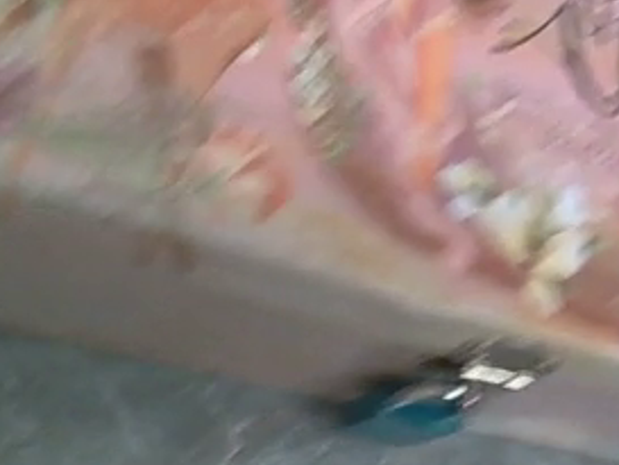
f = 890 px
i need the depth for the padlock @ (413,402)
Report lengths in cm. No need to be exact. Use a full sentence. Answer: Relative to the camera, the padlock @ (413,402) sits at a depth of 21 centimeters.
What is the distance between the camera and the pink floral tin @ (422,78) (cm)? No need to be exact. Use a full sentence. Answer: The depth at the pink floral tin @ (422,78) is 19 centimeters.
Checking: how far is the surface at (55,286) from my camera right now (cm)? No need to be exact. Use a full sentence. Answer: By my estimate, the surface at (55,286) is 19 centimeters from the camera.
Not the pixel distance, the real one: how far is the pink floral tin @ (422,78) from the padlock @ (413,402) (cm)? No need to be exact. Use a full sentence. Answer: The Euclidean distance from the pink floral tin @ (422,78) to the padlock @ (413,402) measures 7 centimeters.
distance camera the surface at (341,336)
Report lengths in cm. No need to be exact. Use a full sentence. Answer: From the viewpoint of this photo, the surface at (341,336) is 19 centimeters away.
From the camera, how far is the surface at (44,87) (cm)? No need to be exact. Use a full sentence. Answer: The surface at (44,87) has a depth from the camera of 16 centimeters.
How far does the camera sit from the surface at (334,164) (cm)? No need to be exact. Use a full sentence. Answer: The photo places the surface at (334,164) at a depth of 18 centimeters.
